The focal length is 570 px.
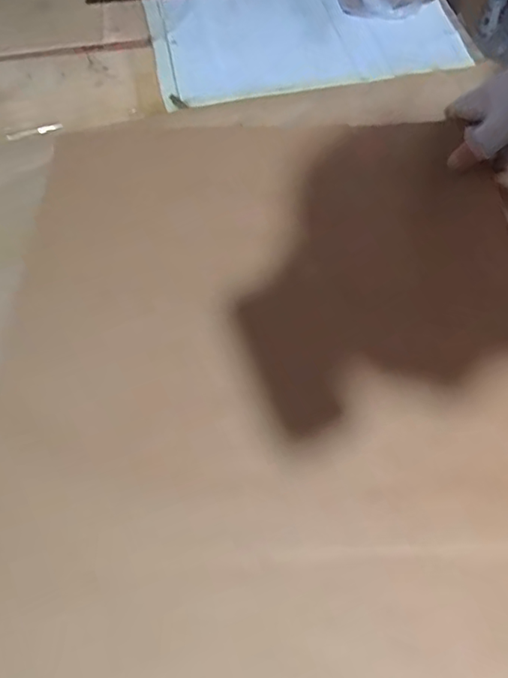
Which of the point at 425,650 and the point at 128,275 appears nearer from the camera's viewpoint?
the point at 425,650

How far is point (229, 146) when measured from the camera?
0.507 metres

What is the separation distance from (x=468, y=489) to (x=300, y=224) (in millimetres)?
230

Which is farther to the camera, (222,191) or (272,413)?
(222,191)

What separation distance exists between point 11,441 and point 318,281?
228mm

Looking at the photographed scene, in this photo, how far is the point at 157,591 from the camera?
31.0 centimetres

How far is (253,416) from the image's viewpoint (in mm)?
361

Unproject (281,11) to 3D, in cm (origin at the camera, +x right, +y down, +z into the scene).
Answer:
(3.4, -39.3, 67.3)

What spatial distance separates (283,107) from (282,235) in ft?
0.705

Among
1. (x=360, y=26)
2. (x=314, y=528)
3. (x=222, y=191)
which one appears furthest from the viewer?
(x=360, y=26)

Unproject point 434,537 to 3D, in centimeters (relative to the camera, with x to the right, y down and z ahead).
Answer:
(10.1, 11.2, 31.5)

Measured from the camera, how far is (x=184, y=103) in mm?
601

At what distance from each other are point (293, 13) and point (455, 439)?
56.2 cm

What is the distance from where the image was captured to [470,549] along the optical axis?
0.309 m

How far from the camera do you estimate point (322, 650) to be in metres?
0.292

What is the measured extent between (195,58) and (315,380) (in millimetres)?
437

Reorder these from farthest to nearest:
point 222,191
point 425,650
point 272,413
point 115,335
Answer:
1. point 222,191
2. point 115,335
3. point 272,413
4. point 425,650

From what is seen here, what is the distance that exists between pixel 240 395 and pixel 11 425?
143mm

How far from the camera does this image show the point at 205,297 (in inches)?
16.06

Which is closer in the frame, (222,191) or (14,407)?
(14,407)

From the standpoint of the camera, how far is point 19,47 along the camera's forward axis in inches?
26.25

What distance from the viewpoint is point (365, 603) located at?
29.9 cm

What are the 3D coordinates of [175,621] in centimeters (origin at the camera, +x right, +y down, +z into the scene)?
(-4.0, 14.7, 30.5)
